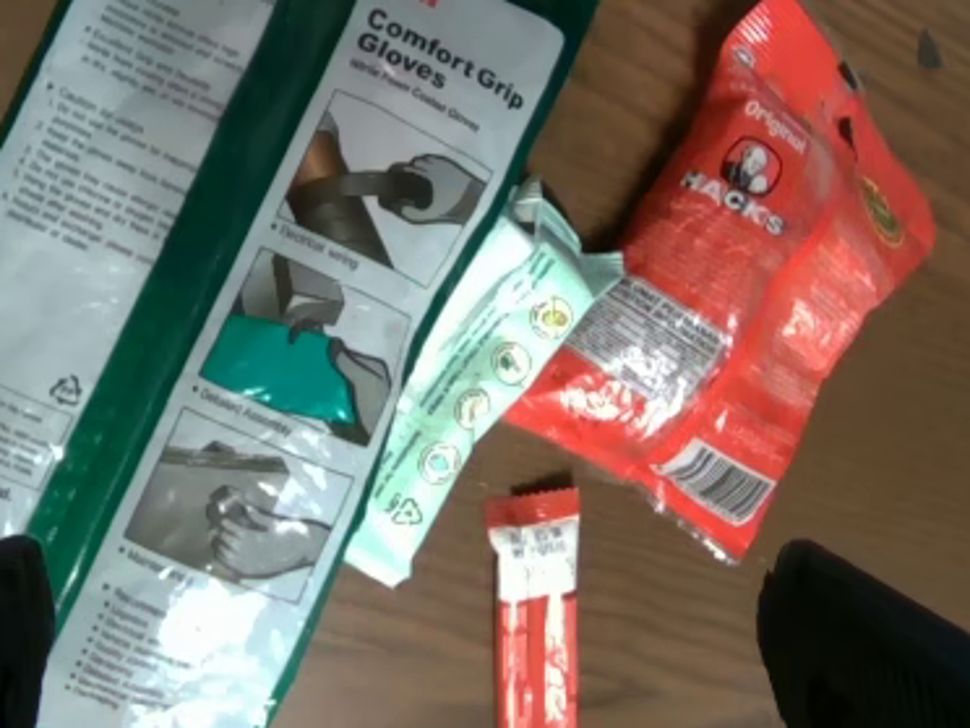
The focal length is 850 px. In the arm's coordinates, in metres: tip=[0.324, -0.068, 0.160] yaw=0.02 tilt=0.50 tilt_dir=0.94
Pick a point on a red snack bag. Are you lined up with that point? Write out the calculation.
Red snack bag: pixel (778, 233)
Spot straight below the gripper: (233, 381)
Gap right in the image ≈ 0.165 m
Gap up in the image ≈ 0.041 m
Image right, in the arm's axes = (cos(yaw), sin(yaw)) = (cos(0.02), sin(0.02)) = (1.000, 0.020)
Image up, in the arm's axes = (-sin(yaw), cos(yaw)) = (-0.020, 1.000)
Move = gap right · image right + gap up · image up = 0.165 · (1.000, 0.020) + 0.041 · (-0.020, 1.000) = (0.164, 0.044) m
New position = tip + move = (0.324, -0.068) + (0.164, 0.044) = (0.488, -0.024) m
Distance to move = √(0.164² + 0.044²) = 0.170 m
Lined up (within 0.02 m)? 0.170 ≥ 0.02, so no
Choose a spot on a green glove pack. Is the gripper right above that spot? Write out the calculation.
Green glove pack: pixel (322, 16)
Spot straight below the gripper: (233, 381)
Gap right in the image ≈ 0.025 m
Gap up in the image ≈ 0.099 m
Image right, in the arm's axes = (cos(yaw), sin(yaw)) = (cos(0.02), sin(0.02)) = (1.000, 0.020)
Image up, in the arm's axes = (-sin(yaw), cos(yaw)) = (-0.020, 1.000)
Move = gap right · image right + gap up · image up = 0.025 · (1.000, 0.020) + 0.099 · (-0.020, 1.000) = (0.023, 0.100) m
New position = tip + move = (0.324, -0.068) + (0.023, 0.100) = (0.347, 0.032) m
Distance to move = √(0.023² + 0.100²) = 0.103 m
Lined up (within 0.02 m)? 0.103 ≥ 0.02, so no
